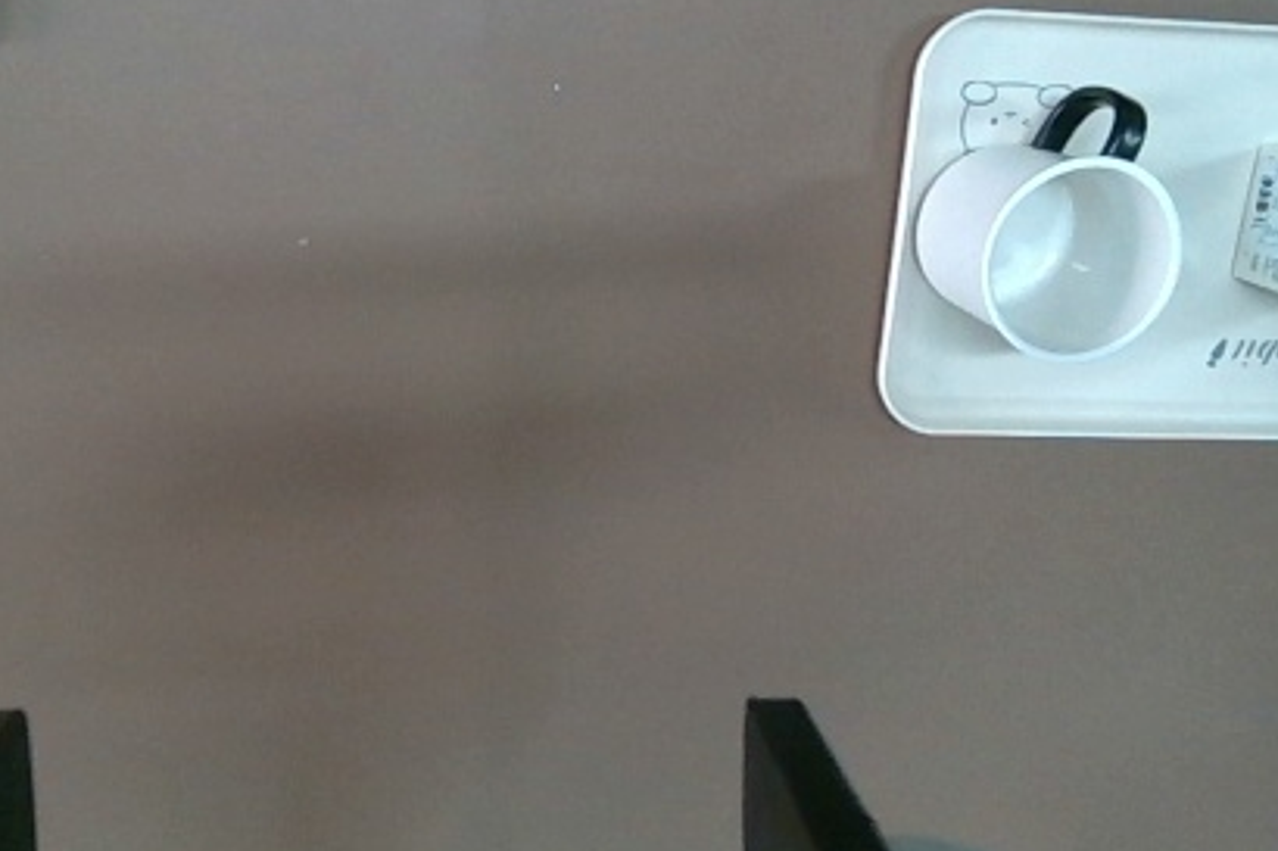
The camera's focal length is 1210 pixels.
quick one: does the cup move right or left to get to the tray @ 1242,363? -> right
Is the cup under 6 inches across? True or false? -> True
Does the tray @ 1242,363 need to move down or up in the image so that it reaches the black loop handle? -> up
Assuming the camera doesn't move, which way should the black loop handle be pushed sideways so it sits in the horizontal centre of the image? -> left
